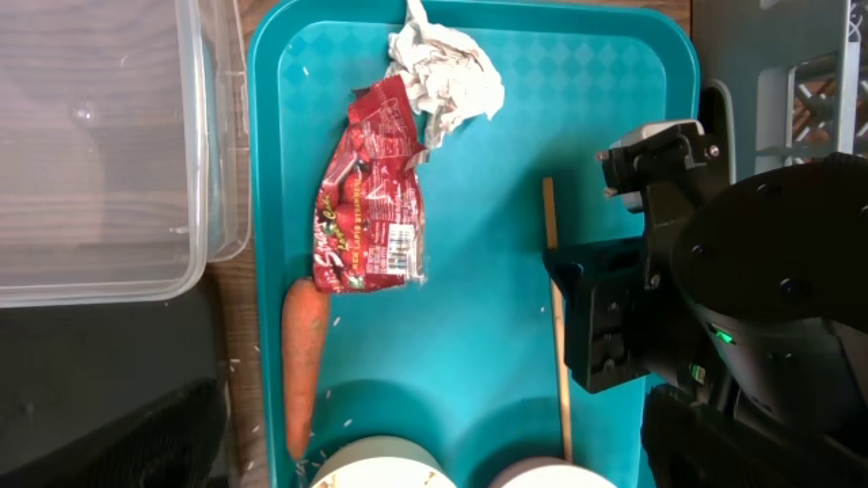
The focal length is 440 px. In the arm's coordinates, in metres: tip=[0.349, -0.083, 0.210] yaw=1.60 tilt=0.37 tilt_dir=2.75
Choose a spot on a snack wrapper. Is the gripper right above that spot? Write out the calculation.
Snack wrapper: at (369, 212)
Where the gripper would land: (387, 261)
Error right in the image ≈ -0.011 m
Error up in the image ≈ 0.031 m
Image right, in the arm's axes = (cos(yaw), sin(yaw)) = (cos(1.60), sin(1.60)) = (-0.029, 1.000)
Image up, in the arm's axes = (-sin(yaw), cos(yaw)) = (-1.000, -0.029)
Move = error right × image right + error up × image up = -0.011 × (-0.029, 1.000) + 0.031 × (-1.000, -0.029) = (-0.031, -0.012) m
Target = tip + move = (0.349, -0.083) + (-0.031, -0.012) = (0.318, -0.095) m
Length of the move = √((-0.031)² + (-0.012)²) = 0.033 m
Lined up (within 0.02 m)? 0.033 ≥ 0.02, so no
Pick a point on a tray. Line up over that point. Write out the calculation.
Tray: at (438, 373)
Where the gripper would land: (387, 261)
Error right in the image ≈ 0.038 m
Error up in the image ≈ -0.088 m
Image right, in the arm's axes = (cos(yaw), sin(yaw)) = (cos(1.60), sin(1.60)) = (-0.029, 1.000)
Image up, in the arm's axes = (-sin(yaw), cos(yaw)) = (-1.000, -0.029)
Move = error right × image right + error up × image up = 0.038 × (-0.029, 1.000) + (-0.088) × (-1.000, -0.029) = (0.087, 0.041) m
Target = tip + move = (0.349, -0.083) + (0.087, 0.041) = (0.436, -0.042) m
Length of the move = √(0.087² + 0.041²) = 0.096 m
Already lined up (within 0.02 m)? 0.096 ≥ 0.02, so no
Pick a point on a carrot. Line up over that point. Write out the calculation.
Carrot: at (305, 304)
Where the gripper would land: (387, 261)
Error right in the image ≈ -0.051 m
Error up in the image ≈ -0.027 m
Image right, in the arm's axes = (cos(yaw), sin(yaw)) = (cos(1.60), sin(1.60)) = (-0.029, 1.000)
Image up, in the arm's axes = (-sin(yaw), cos(yaw)) = (-1.000, -0.029)
Move = error right × image right + error up × image up = -0.051 × (-0.029, 1.000) + (-0.027) × (-1.000, -0.029) = (0.028, -0.050) m
Target = tip + move = (0.349, -0.083) + (0.028, -0.050) = (0.377, -0.133) m
Length of the move = √(0.028² + (-0.050)²) = 0.057 m
Already lined up (within 0.02 m)? 0.057 ≥ 0.02, so no
